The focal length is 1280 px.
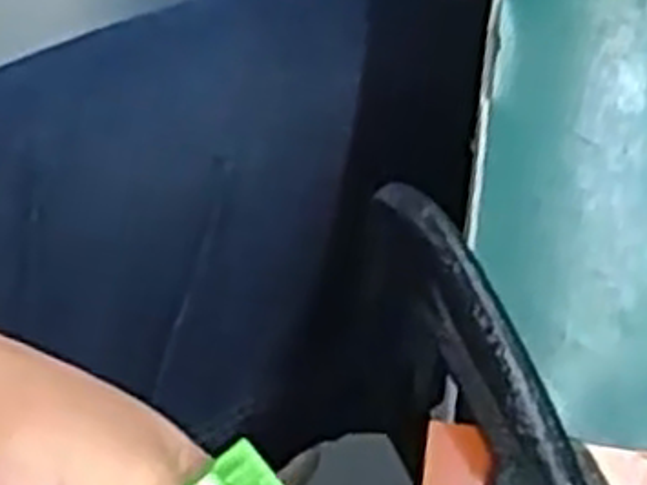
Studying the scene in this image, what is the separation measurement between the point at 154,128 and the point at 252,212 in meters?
0.05

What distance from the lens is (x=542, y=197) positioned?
1.060 ft

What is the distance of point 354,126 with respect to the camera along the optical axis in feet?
1.57

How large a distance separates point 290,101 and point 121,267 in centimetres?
9.0

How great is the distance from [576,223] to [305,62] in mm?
203

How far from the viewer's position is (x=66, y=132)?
19.40 inches

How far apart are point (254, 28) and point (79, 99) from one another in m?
0.08

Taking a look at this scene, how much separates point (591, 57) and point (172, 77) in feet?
0.68

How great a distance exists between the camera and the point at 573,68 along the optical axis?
0.34 meters

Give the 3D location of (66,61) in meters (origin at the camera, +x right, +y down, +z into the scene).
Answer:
(-0.107, -0.076, 0.527)

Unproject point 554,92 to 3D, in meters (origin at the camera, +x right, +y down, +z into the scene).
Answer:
(0.060, -0.039, 0.334)

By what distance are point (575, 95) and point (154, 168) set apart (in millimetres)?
194

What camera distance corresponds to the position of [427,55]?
495 millimetres

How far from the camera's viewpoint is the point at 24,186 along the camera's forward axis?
0.48 metres

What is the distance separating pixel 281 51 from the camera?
505mm

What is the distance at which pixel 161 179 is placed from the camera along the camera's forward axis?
18.78 inches

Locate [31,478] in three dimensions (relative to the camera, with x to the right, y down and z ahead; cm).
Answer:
(-5.9, 4.8, 25.7)

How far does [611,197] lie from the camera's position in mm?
322
